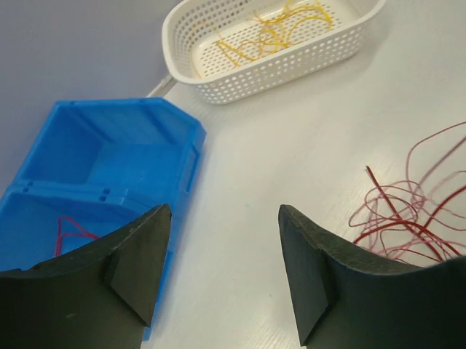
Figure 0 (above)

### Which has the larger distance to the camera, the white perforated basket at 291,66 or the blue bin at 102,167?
blue bin

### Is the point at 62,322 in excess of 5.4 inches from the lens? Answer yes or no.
no

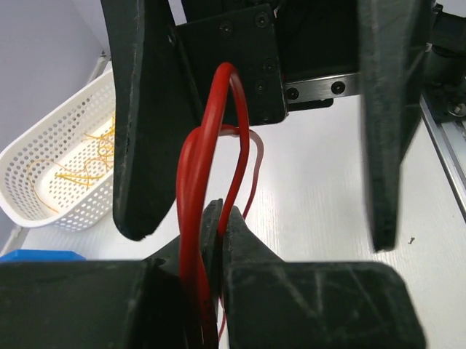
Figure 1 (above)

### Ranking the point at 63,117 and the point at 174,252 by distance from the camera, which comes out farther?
point at 63,117

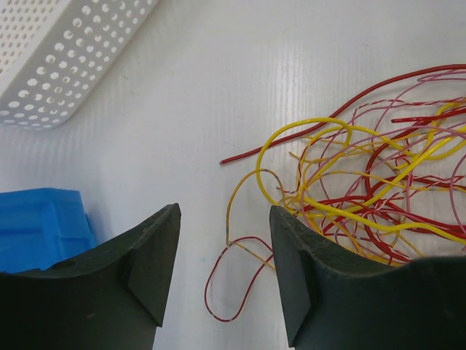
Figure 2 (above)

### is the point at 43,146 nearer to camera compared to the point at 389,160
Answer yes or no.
no

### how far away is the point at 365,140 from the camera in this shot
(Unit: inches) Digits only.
8.4

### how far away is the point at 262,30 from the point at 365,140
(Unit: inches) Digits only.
5.1

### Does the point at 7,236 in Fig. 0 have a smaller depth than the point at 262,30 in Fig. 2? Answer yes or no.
no

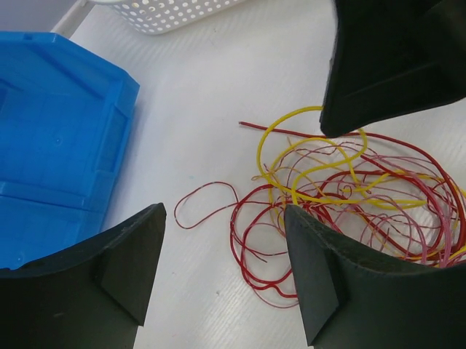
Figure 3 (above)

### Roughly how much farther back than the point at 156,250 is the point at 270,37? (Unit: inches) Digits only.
7.9

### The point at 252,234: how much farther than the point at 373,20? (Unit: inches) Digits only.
7.0

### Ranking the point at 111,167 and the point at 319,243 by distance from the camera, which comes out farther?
point at 111,167

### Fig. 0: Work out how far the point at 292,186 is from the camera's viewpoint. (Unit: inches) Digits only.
16.0

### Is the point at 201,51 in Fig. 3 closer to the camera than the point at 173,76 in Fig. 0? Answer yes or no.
yes

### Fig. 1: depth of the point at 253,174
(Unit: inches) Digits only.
18.5

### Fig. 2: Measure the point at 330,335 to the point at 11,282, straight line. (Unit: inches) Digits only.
2.5

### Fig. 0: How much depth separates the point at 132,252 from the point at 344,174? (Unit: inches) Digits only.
11.7

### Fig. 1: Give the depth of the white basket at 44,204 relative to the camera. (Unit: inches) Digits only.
20.7

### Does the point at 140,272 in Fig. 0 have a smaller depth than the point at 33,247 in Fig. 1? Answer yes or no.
yes

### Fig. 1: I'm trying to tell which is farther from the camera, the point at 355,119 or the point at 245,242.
point at 355,119

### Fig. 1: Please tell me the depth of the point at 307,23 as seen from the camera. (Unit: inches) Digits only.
4.7

